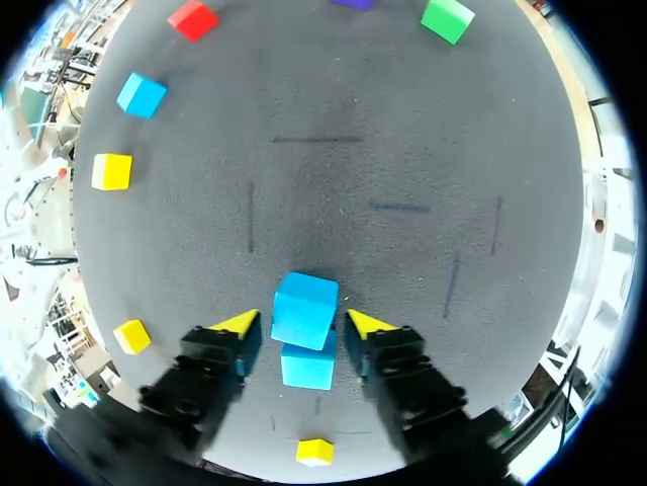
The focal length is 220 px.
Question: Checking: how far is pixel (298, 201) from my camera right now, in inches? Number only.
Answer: 5

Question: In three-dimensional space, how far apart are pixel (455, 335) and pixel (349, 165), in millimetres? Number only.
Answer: 144

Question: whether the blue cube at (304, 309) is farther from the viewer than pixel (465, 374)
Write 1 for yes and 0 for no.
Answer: 0

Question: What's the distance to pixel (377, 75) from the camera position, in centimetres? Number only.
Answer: 10

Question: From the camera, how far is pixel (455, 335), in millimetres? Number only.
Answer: 119

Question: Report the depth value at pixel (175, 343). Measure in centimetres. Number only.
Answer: 16

